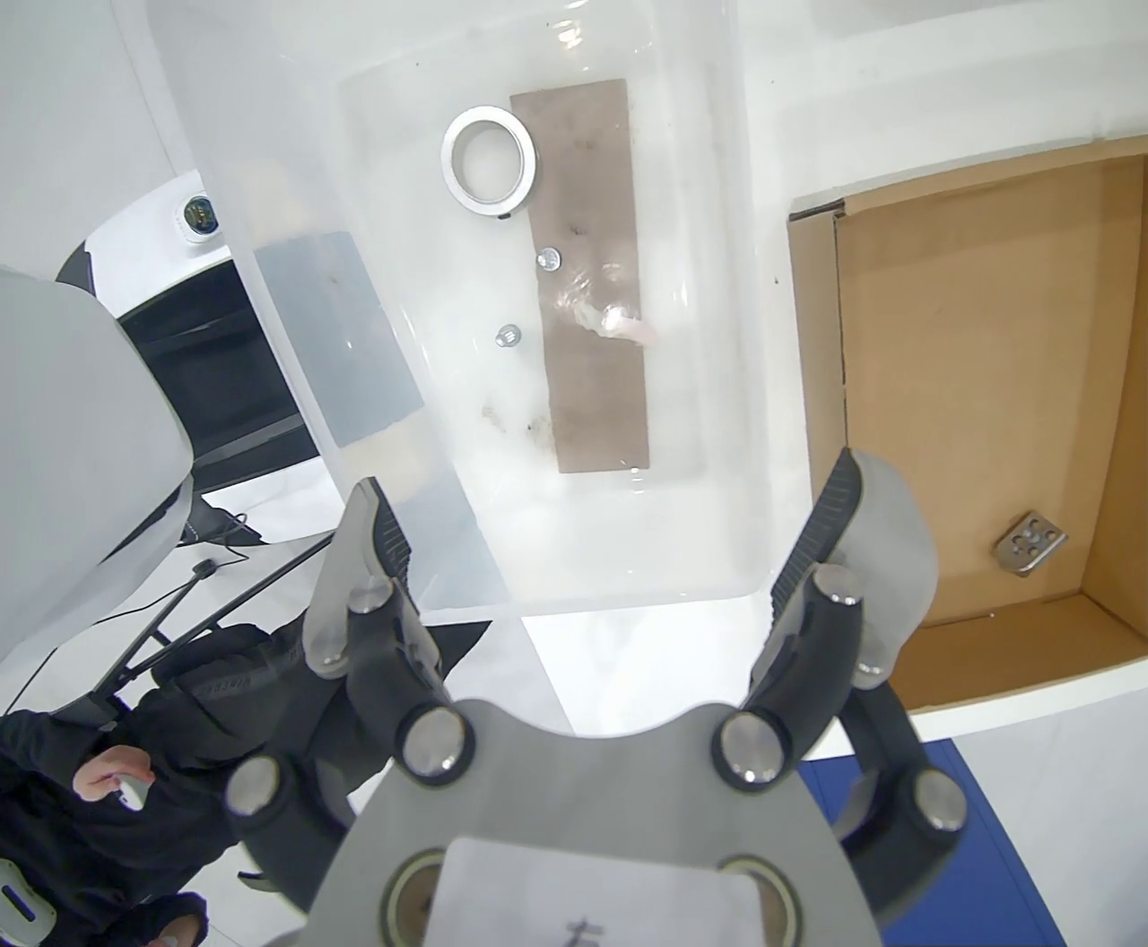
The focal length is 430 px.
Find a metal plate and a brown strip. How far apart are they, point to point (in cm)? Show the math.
Metal plate: at (1030, 542), depth ≈ 27.9 cm
Brown strip: at (591, 268), depth ≈ 24.5 cm
Offset across the image ≈ 33.7 cm
Depth offset = 27.9 − 24.5 = 3.4 cm
Straight-line distance = √(offset across the image² + depth offset²) = √(33.7² + 3.4²) = 33.9 cm
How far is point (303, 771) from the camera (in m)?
0.067
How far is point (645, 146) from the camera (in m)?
0.219
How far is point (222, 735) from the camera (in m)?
0.739
